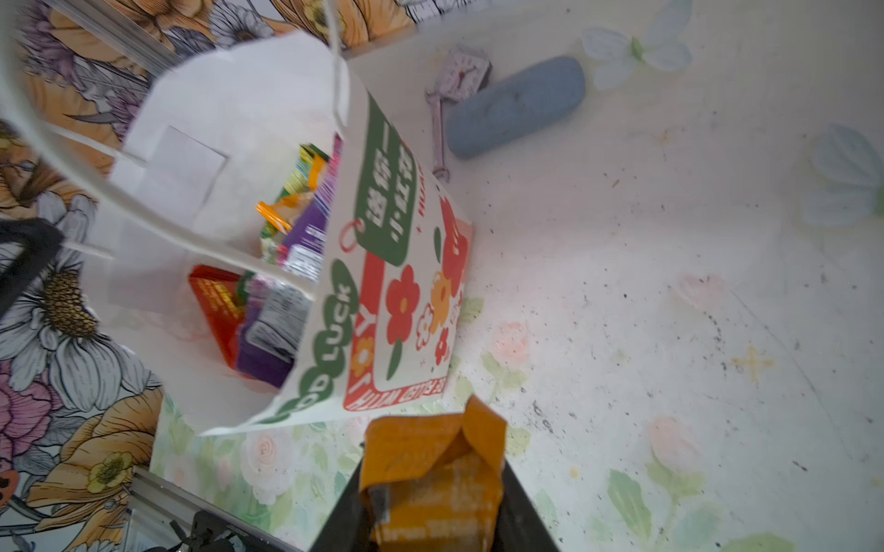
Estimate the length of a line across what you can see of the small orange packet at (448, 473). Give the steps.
Actual span ≈ 3.0 cm
Endpoints: (360, 473), (501, 473)
Span in the image = 501 − 360 = 141 px
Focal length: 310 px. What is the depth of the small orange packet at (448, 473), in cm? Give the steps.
Distance = focal length × actual span / span in the image = 310 × 3.0 / 141 = 6.6 cm
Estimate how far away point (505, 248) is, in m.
0.361
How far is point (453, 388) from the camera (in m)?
0.360
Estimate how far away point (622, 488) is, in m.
0.281
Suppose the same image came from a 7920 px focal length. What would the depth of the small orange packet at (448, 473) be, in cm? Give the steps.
Distance = focal length × actual span / span in the image = 7920 × 3.0 / 141 = 168.5 cm
